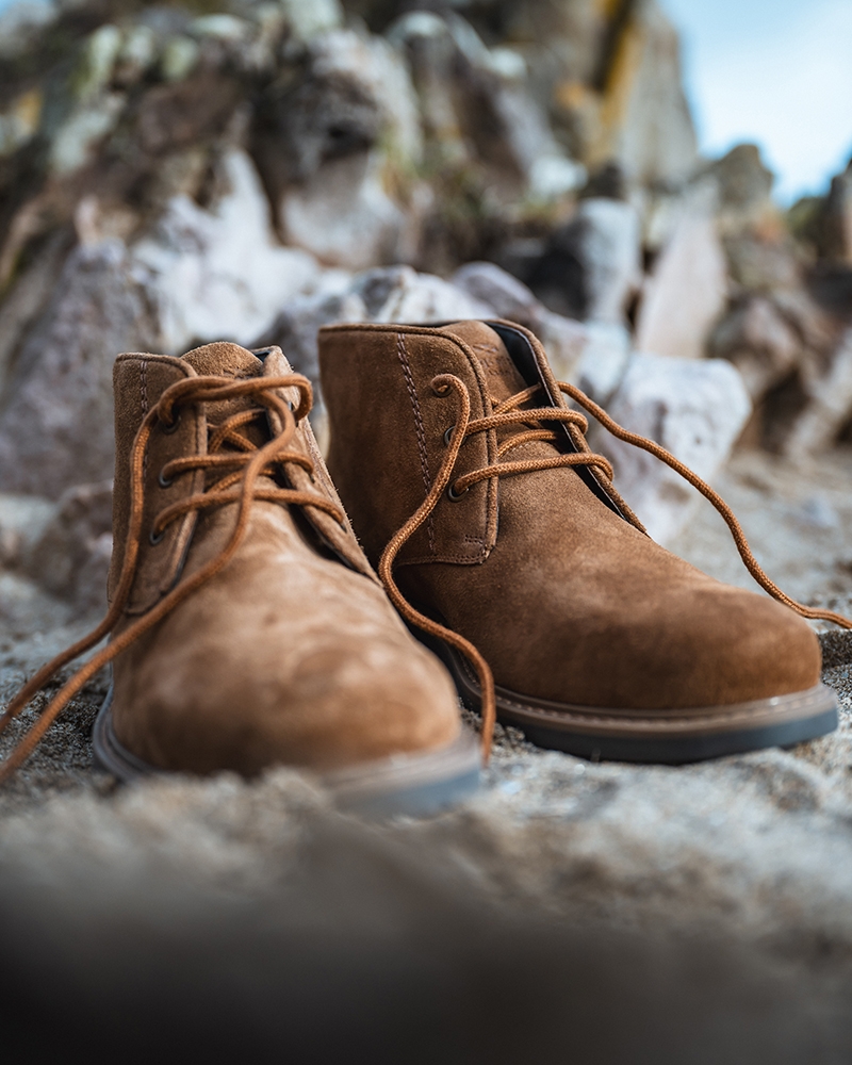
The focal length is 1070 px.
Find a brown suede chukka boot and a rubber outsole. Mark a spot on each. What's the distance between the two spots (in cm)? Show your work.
Brown suede chukka boot: pixel (551, 556), depth ≈ 37.3 cm
Rubber outsole: pixel (654, 723), depth ≈ 32.5 cm
Gap in the image plane ≈ 5.6 cm
Depth gap = 37.3 − 32.5 = 4.8 cm
Straight-line distance = √(gap in the image plane² + depth gap²) = √(5.6² + 4.8²) = 7.4 cm
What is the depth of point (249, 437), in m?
0.366
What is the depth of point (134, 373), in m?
0.374
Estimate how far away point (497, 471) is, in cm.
39.3
